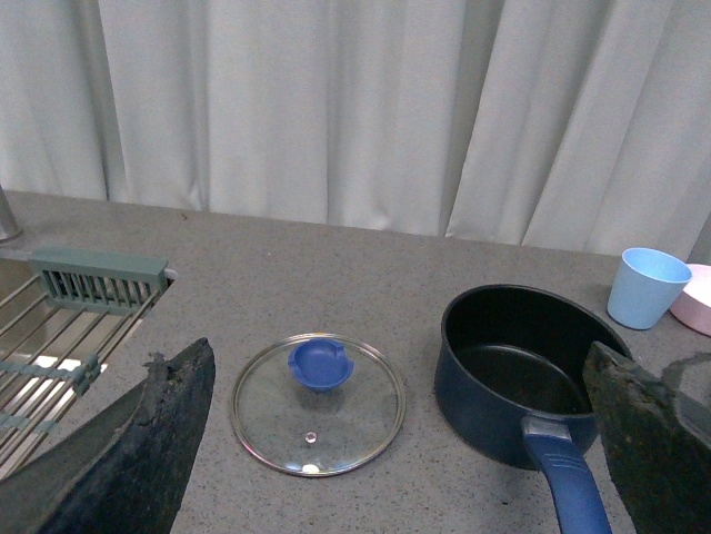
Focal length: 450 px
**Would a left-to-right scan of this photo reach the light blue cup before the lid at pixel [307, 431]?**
no

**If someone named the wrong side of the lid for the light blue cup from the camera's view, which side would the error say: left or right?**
left

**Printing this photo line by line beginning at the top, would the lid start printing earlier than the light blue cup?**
no

